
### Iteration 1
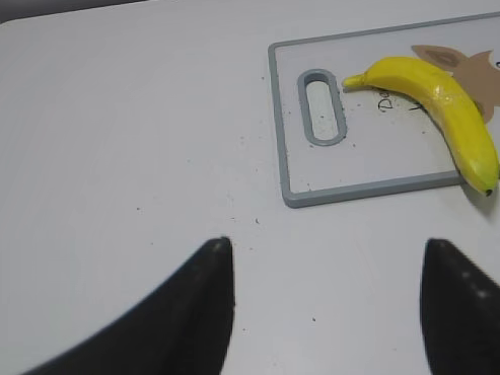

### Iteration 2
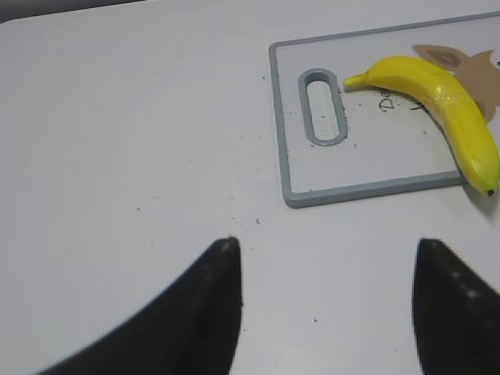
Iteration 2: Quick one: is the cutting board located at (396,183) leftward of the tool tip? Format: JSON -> {"answer": false}
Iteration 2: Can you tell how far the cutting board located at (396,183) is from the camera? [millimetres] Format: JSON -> {"answer_mm": 430}

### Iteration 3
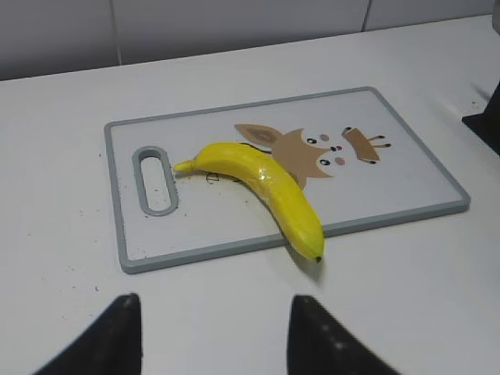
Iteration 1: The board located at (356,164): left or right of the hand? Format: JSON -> {"answer": "right"}

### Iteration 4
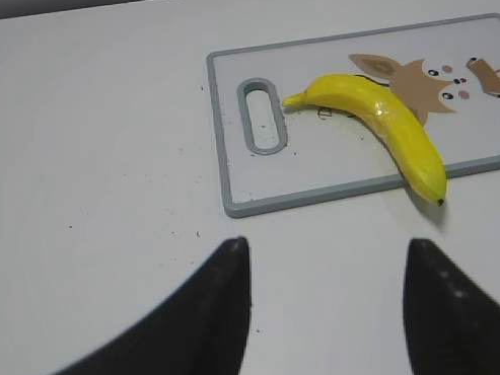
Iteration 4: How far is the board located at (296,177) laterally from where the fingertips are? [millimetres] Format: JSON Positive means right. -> {"right_mm": -22}

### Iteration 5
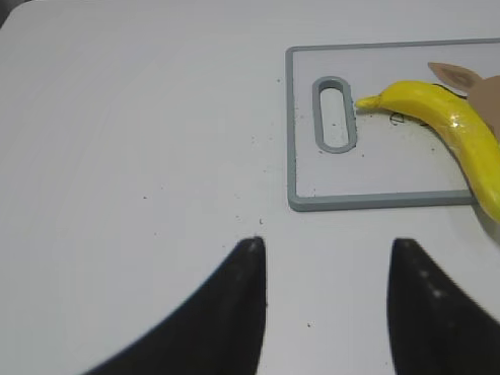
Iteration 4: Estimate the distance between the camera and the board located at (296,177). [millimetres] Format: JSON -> {"answer_mm": 448}
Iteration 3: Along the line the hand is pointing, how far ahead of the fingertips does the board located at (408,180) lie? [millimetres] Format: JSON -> {"answer_mm": 383}
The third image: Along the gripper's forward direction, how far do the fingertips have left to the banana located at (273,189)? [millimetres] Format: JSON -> {"answer_mm": 327}
